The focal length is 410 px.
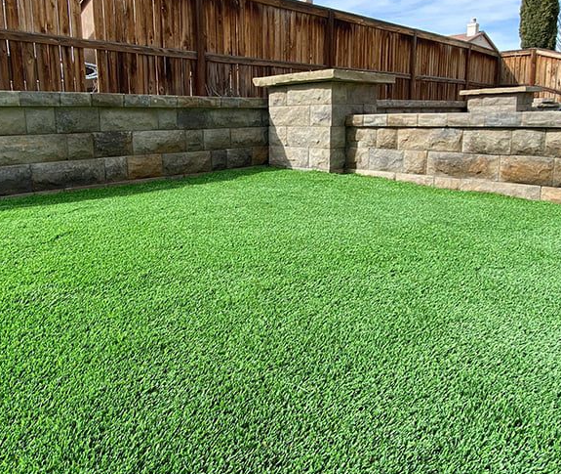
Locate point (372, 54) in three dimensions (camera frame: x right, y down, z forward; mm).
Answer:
(1701, -3442, 7350)

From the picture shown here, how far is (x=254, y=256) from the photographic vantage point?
219 cm

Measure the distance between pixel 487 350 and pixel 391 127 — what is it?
10.3 feet

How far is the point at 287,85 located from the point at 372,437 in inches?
167

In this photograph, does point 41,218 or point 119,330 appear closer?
point 119,330

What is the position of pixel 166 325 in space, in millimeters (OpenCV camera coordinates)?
(-426, 314, 1529)

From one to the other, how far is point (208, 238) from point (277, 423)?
1.43 m

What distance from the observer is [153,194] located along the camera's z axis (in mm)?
3484

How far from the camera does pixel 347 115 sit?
176 inches

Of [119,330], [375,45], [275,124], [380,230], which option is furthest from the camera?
[375,45]

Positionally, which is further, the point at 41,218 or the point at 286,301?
the point at 41,218

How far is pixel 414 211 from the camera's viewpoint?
3.11m

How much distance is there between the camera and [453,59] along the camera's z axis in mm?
9303

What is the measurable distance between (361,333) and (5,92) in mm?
3407

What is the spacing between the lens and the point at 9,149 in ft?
10.7

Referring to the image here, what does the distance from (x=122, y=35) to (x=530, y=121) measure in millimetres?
4152

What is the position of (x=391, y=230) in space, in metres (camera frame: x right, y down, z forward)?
(0.69, -0.07, 2.67)

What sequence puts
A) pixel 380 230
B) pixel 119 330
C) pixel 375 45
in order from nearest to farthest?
1. pixel 119 330
2. pixel 380 230
3. pixel 375 45

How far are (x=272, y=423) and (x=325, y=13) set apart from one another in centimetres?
671

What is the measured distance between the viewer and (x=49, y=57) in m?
3.77

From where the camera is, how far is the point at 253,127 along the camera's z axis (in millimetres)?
4944

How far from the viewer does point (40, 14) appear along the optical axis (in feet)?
11.9

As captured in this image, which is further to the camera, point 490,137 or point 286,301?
point 490,137
